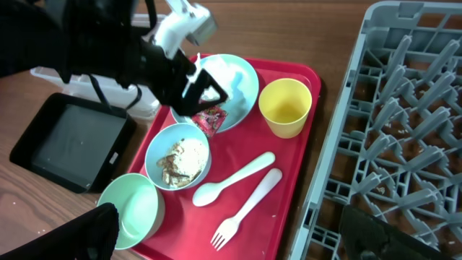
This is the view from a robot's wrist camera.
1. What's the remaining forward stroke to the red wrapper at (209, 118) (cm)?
31.8cm
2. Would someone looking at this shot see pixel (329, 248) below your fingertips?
yes
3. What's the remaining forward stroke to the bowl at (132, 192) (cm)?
27.1cm
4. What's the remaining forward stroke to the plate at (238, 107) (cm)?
35.9cm
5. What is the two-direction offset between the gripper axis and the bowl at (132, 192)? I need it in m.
0.180m to the left / 0.214m down
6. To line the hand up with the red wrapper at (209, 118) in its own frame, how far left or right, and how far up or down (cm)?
3.6cm to the left / 8.6cm down
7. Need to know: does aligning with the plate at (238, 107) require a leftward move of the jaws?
no
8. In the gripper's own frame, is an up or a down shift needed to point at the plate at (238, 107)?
down
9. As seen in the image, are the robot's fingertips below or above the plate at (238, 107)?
below
